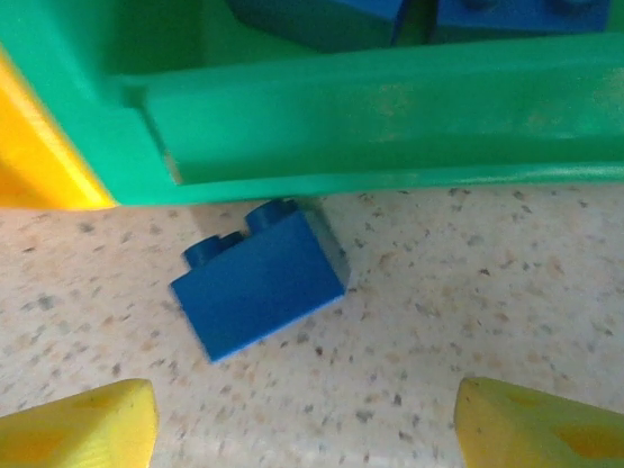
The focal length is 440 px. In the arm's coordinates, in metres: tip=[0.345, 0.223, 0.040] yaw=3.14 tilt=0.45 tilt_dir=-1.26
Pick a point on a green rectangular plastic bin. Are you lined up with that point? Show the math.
Green rectangular plastic bin: pixel (387, 122)
Where the gripper would land: (318, 364)
Offset right in the picture ≈ 0.016 m
Offset up in the picture ≈ 0.054 m
Picture right, in the arm's axes = (cos(yaw), sin(yaw)) = (cos(3.14), sin(3.14)) = (-1.000, 0.002)
Picture up, in the arm's axes = (-sin(yaw), cos(yaw)) = (-0.002, -1.000)
Move = offset right × picture right + offset up × picture up = 0.016 × (-1.000, 0.002) + 0.054 × (-0.002, -1.000) = (-0.016, -0.054) m
Goal = tip + move = (0.345, 0.223) + (-0.016, -0.054) = (0.329, 0.169) m
Length of the move = √((-0.016)² + (-0.054)²) = 0.056 m
Lined up (within 0.02 m)? 0.056 ≥ 0.02, so no
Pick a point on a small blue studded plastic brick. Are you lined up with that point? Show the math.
Small blue studded plastic brick: pixel (261, 280)
Where the gripper would land: (318, 364)
Offset right in the picture ≈ -0.007 m
Offset up in the picture ≈ 0.027 m
Picture right, in the arm's axes = (cos(yaw), sin(yaw)) = (cos(3.14), sin(3.14)) = (-1.000, 0.002)
Picture up, in the arm's axes = (-sin(yaw), cos(yaw)) = (-0.002, -1.000)
Move = offset right × picture right + offset up × picture up = -0.007 × (-1.000, 0.002) + 0.027 × (-0.002, -1.000) = (0.007, -0.027) m
Goal = tip + move = (0.345, 0.223) + (0.007, -0.027) = (0.352, 0.196) m
Length of the move = √(0.007² + (-0.027)²) = 0.028 m
Lined up (within 0.02 m)? 0.028 ≥ 0.02, so no
